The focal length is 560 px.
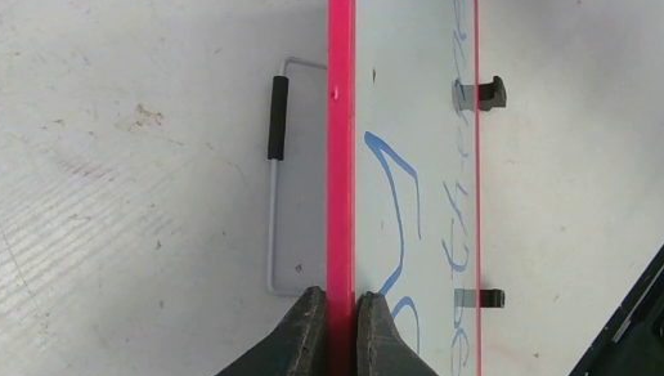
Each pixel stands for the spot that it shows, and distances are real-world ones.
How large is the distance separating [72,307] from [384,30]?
227 millimetres

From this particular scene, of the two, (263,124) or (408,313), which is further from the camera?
(263,124)

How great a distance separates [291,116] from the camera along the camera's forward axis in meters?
0.37

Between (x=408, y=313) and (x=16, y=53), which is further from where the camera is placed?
(x=16, y=53)

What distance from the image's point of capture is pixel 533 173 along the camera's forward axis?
445 millimetres

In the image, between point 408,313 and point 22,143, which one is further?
point 22,143

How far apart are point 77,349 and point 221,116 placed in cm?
15.6

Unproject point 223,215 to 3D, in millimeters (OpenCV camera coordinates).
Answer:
(-65, 17, 341)

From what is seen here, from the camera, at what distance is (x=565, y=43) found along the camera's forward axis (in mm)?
477

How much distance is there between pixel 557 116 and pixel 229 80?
275mm

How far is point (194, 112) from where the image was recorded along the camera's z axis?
0.34 metres

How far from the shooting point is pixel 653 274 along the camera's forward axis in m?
0.49

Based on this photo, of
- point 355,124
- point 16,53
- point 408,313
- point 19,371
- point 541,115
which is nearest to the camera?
point 355,124

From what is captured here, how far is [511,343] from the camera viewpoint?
0.41 meters

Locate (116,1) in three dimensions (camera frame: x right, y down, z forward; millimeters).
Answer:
(-122, -105, 334)

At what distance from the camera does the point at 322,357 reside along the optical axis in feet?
0.36

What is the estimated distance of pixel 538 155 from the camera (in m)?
0.45

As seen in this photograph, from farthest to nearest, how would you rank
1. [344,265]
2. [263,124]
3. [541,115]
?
[541,115]
[263,124]
[344,265]

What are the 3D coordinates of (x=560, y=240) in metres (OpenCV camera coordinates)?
(0.190, 0.043, 0.449)

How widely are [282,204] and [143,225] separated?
0.277 ft

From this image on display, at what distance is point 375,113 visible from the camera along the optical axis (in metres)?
0.17

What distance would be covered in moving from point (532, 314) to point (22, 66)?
0.38 m

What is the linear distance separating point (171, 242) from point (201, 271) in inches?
0.93
